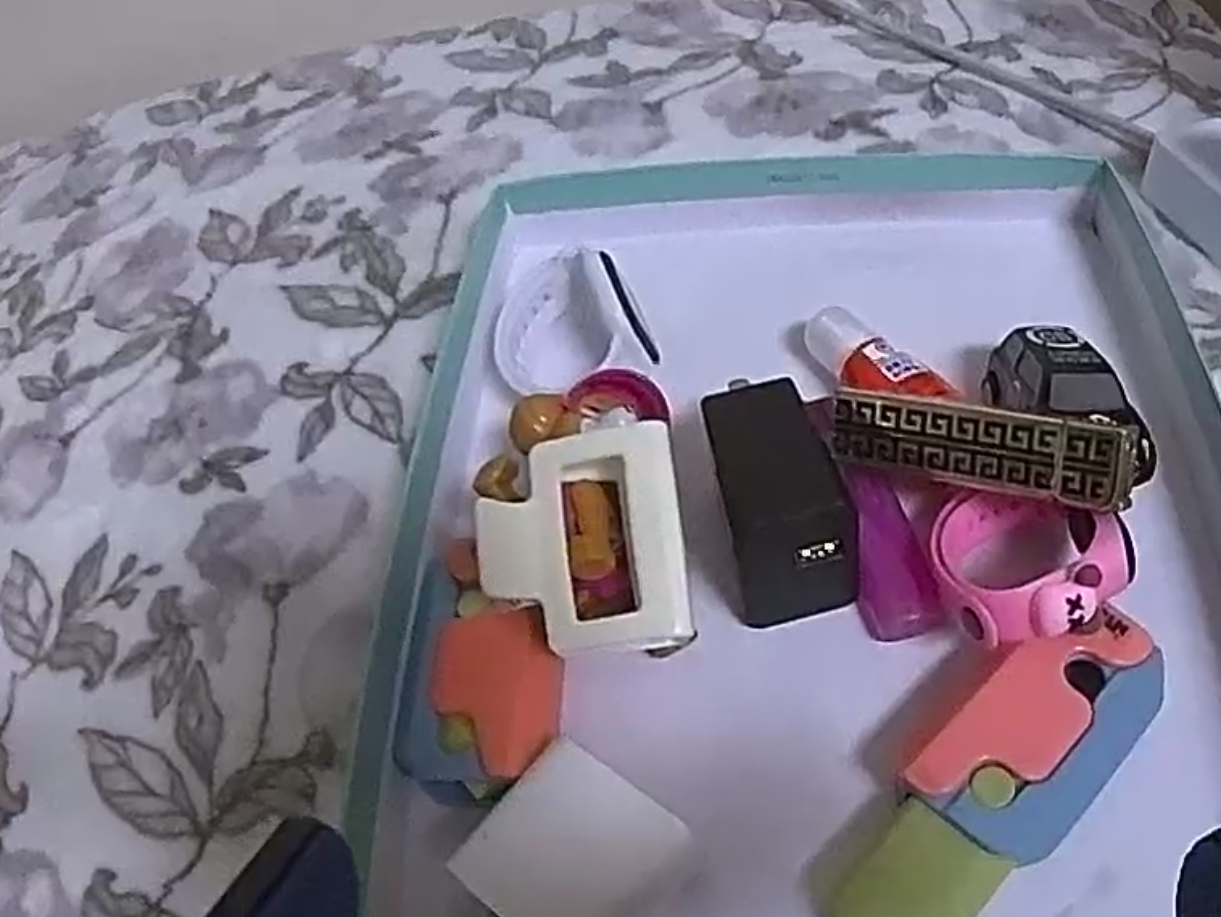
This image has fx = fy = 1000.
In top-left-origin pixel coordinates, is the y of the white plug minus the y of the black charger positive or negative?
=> positive
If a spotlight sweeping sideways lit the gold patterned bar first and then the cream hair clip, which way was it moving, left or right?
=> left
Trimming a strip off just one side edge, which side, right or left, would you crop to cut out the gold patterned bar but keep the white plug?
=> right
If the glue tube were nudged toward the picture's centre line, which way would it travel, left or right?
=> left
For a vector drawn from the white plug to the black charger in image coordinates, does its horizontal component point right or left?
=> right
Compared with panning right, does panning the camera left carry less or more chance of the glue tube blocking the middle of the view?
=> less
